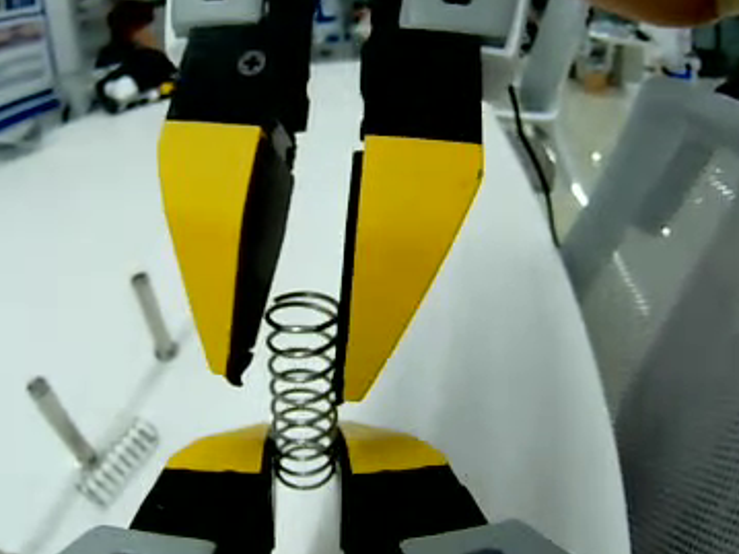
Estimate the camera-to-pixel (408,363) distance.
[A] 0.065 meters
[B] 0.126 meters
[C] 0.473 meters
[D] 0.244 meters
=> D
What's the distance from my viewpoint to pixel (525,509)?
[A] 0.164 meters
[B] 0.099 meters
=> A
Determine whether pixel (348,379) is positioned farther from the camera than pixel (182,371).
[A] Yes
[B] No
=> B
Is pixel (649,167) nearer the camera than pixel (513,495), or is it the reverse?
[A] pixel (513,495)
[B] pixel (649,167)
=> A
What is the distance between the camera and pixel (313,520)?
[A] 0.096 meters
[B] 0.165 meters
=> B
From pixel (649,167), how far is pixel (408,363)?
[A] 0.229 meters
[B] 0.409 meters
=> A
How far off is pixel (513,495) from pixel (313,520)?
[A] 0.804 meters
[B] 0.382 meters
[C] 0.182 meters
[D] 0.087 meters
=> D
